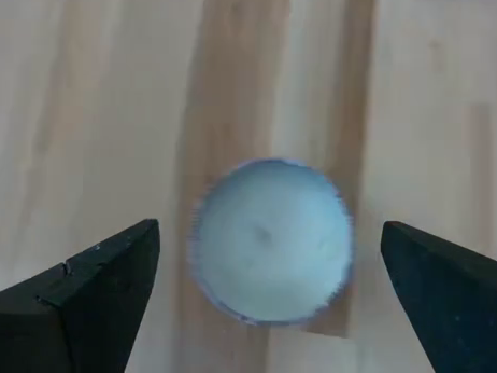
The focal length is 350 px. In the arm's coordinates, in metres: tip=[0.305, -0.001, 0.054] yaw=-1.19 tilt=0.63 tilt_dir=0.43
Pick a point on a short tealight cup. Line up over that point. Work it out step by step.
Short tealight cup: pixel (269, 244)
Spot straight below the gripper: (269, 250)
Error right in the picture: about 0.000 m
Error up in the picture: about 0.002 m
Picture right, in the arm's axes = (cos(yaw), sin(yaw)) = (cos(-1.19), sin(-1.19)) = (0.372, -0.928)
Picture up, in the arm's axes = (-sin(yaw), cos(yaw)) = (0.928, 0.372)
Move = error right * picture right + error up * picture up = 0.000 * (0.372, -0.928) + 0.002 * (0.928, 0.372) = (0.002, 0.001) m
Target = tip + move = (0.305, -0.001) + (0.002, 0.001) = (0.307, 0.000) m
Length of the move = sqrt(0.002^2 + 0.001^2) = 0.002 m
Lined up before moving (within 0.02 m)? 0.002 < 0.02, so yes
